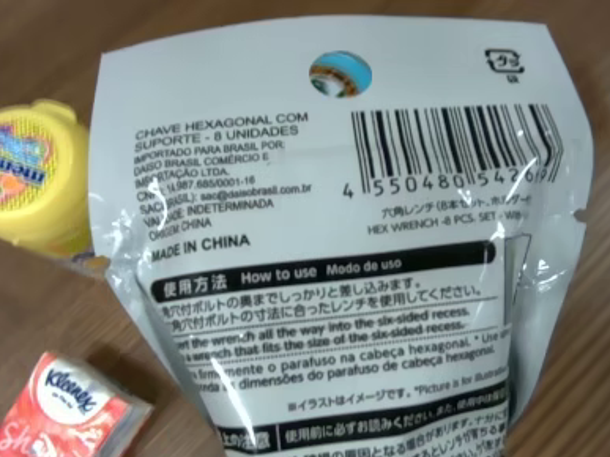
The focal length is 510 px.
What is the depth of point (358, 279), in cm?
6.8
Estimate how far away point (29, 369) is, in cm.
26.9
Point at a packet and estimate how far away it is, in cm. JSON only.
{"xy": [342, 156], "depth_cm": 7.0}
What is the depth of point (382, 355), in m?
0.069
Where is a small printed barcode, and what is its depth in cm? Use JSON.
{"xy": [451, 141], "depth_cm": 7.4}
